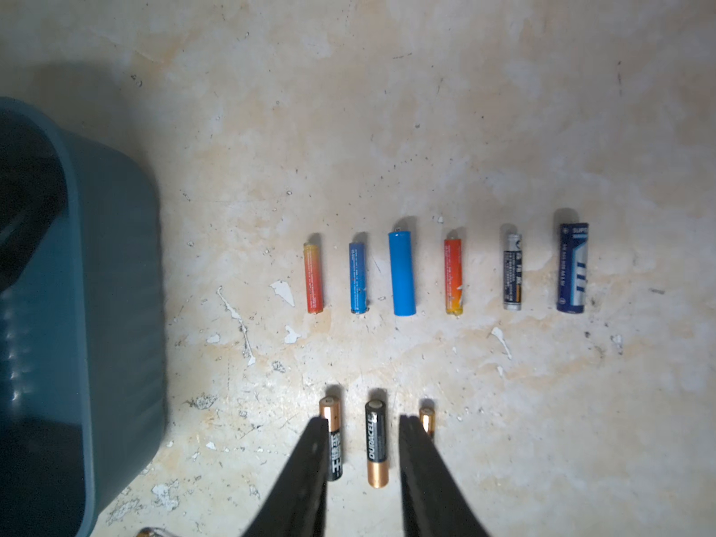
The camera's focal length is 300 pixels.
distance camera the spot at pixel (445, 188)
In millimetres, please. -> Around 188 mm.
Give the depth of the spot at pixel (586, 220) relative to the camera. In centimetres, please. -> Around 18.0 cm.
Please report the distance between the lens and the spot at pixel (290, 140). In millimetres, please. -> Roughly 198 mm from the viewpoint.
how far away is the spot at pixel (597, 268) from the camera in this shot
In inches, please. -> About 7.1 in from the camera.
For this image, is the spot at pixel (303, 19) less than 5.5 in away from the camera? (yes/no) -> no
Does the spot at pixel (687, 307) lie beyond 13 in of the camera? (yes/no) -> no
